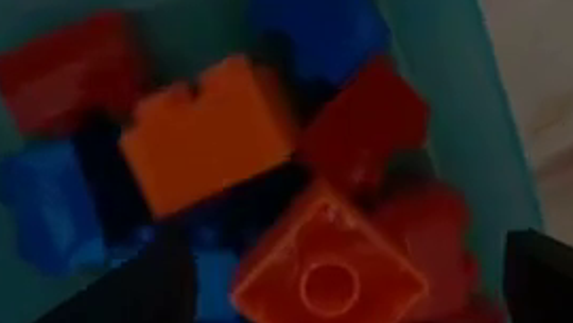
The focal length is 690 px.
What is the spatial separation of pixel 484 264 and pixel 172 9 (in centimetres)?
11.6

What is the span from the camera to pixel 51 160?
167 mm

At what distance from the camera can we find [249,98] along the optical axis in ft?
0.46

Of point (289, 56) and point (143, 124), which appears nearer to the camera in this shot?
point (143, 124)

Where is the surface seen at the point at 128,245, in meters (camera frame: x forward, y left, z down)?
(0.175, 0.040, 0.021)

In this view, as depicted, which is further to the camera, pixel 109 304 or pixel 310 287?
pixel 310 287

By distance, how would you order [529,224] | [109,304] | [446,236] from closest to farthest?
1. [109,304]
2. [446,236]
3. [529,224]

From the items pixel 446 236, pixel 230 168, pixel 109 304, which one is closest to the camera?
pixel 109 304

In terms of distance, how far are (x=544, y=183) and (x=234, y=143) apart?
108 mm

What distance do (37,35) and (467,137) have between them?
0.392 ft

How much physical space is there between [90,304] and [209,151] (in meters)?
0.07

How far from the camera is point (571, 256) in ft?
0.30

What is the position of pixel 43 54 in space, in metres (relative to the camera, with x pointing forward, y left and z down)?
(0.161, 0.057, -0.025)

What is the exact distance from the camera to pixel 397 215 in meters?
0.17

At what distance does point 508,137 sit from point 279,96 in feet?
0.26

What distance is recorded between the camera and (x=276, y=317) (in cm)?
15.1

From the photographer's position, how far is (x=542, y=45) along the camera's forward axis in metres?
0.20

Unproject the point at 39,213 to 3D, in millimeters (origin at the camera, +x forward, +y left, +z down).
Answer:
(170, 61, 13)

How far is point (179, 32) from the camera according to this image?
18.9cm

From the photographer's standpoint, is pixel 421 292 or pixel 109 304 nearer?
pixel 109 304

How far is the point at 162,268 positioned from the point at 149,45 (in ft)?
0.37

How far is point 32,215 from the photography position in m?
0.17

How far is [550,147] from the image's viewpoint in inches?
7.97
